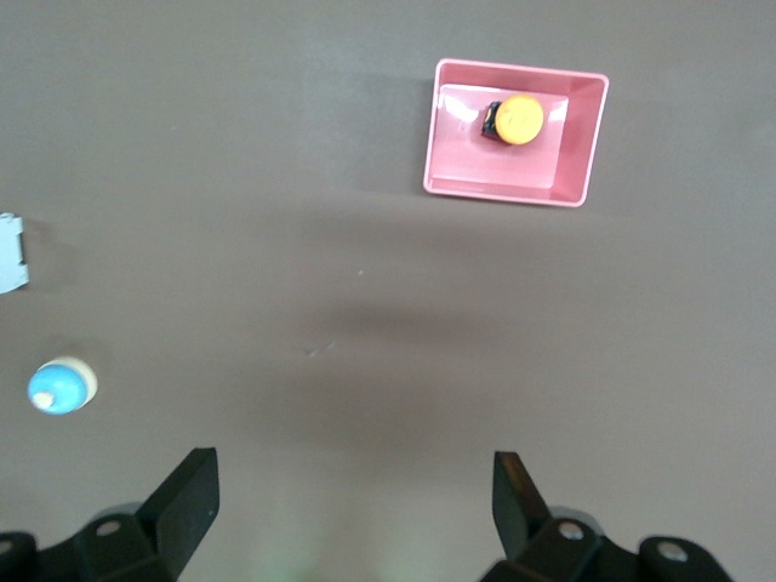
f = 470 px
* **alignment offset from the gripper axis to the pink tray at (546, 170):** Right by 17.1 cm, up by 14.7 cm.
* **TCP correction for the yellow button:** Right by 12.1 cm, up by 18.0 cm.
